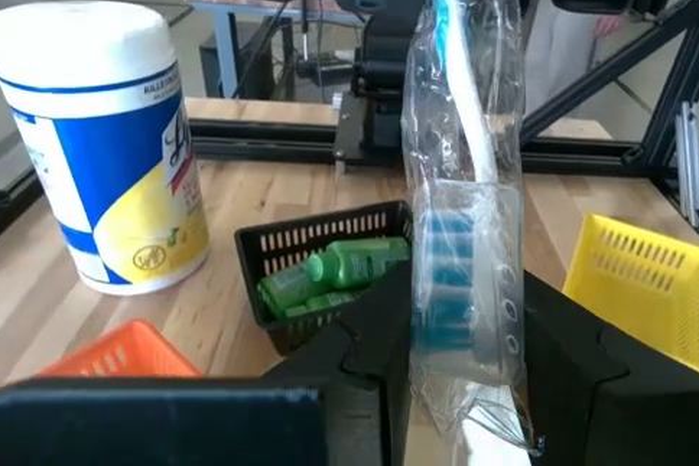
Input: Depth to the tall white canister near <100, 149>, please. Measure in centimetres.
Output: The depth is 31.7 cm.
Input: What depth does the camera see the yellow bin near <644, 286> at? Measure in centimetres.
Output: 45.3 cm or so.
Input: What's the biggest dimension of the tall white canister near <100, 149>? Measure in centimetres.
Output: I'd guess 22.5 cm.
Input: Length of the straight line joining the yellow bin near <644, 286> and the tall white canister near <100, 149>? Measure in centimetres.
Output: Around 47.4 cm.
